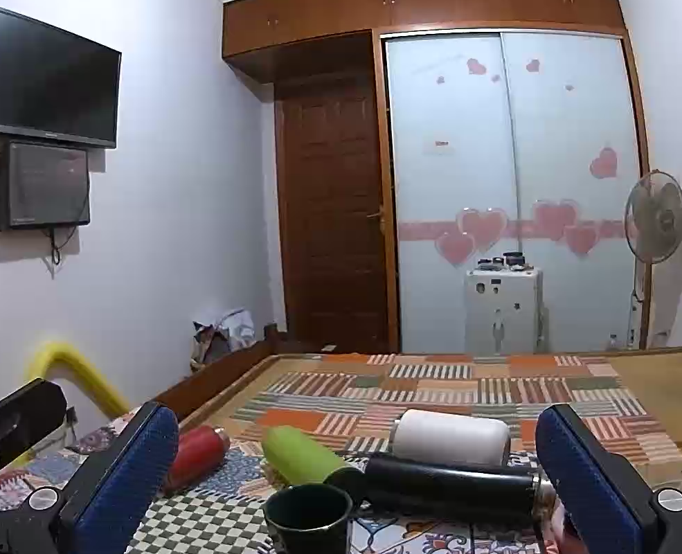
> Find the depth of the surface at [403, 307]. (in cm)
242.6cm.
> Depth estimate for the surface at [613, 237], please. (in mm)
2036mm.
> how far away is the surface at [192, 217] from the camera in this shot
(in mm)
2236mm.
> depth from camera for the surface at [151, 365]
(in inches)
72.2in.
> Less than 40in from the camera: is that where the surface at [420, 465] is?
Yep.
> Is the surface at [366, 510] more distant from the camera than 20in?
Nope.
